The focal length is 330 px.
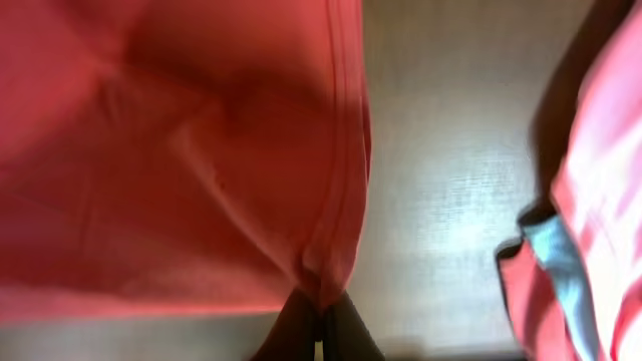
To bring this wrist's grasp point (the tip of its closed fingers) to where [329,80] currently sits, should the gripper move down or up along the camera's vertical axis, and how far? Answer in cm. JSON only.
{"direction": "up", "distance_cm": 9.4}

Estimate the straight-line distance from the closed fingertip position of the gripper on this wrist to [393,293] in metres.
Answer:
0.192

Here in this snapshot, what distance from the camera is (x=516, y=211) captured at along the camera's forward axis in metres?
0.234

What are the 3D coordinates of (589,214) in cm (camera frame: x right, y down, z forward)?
(17.1, 2.2, 20.3)

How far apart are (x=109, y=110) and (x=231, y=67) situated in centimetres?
8.3

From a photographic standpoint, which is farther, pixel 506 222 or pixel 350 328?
pixel 506 222

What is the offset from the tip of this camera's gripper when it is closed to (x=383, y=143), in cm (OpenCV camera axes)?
(4.3, -5.8, 12.0)

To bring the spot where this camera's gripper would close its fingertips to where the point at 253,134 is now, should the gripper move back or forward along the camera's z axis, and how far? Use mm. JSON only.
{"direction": "forward", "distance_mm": 110}

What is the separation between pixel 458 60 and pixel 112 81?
0.211m

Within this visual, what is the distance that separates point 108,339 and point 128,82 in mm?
240

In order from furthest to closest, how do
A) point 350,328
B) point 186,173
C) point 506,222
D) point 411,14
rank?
1. point 506,222
2. point 186,173
3. point 411,14
4. point 350,328

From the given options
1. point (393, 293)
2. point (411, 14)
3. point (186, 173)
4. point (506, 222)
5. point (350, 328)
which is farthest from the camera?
point (393, 293)

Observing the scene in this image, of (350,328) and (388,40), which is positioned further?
(388,40)

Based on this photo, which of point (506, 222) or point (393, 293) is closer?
point (506, 222)

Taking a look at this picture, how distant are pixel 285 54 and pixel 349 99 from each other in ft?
0.151

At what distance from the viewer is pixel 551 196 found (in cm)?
21.5

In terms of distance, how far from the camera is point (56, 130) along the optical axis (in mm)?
207

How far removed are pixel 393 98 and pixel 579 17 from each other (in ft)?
0.363

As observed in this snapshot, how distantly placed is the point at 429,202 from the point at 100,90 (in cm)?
22.8

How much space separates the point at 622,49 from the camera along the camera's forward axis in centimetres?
17.0

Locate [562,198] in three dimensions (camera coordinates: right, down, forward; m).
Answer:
(0.159, 0.012, 0.209)

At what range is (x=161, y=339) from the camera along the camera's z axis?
29.4cm

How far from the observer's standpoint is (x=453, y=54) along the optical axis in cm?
19.2

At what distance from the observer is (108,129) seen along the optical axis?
20.6 cm

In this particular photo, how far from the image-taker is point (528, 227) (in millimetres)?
238

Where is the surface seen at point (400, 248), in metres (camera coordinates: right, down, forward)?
(0.063, 0.053, 0.248)

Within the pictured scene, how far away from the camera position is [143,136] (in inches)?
8.11
